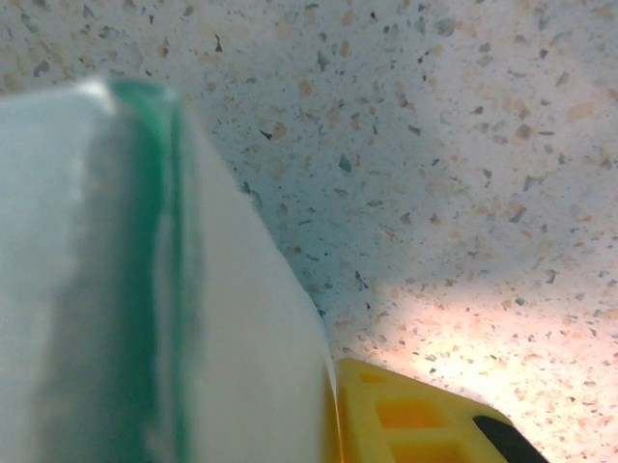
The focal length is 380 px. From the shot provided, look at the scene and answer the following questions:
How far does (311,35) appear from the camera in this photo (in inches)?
3.10

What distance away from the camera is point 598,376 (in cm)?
11.7

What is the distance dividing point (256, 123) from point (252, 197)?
0.019 meters

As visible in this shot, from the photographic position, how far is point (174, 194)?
0.089 m

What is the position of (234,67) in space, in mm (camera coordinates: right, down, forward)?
(-17, -37, 83)

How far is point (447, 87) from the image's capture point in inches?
3.20

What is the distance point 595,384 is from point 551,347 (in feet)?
0.073

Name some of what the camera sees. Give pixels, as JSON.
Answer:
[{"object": "panel", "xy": [116, 290]}]

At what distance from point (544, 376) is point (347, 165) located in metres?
0.094

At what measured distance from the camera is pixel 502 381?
12.1cm

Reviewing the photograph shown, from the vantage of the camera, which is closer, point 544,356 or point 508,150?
point 508,150

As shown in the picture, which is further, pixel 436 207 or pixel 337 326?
pixel 337 326

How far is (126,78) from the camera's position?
86mm

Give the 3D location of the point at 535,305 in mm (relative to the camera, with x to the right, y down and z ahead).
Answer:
(64, 20, 106)

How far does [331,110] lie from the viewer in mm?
86

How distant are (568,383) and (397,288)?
67 millimetres

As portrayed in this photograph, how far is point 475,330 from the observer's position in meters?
0.112

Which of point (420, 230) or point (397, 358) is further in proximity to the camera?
point (397, 358)
